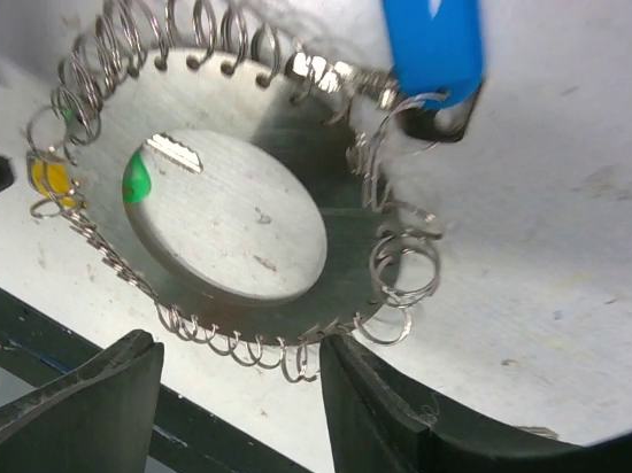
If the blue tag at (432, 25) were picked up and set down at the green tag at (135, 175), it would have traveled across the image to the left.
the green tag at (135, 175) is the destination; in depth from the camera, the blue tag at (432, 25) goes farther
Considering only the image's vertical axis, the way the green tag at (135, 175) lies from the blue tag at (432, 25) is down.
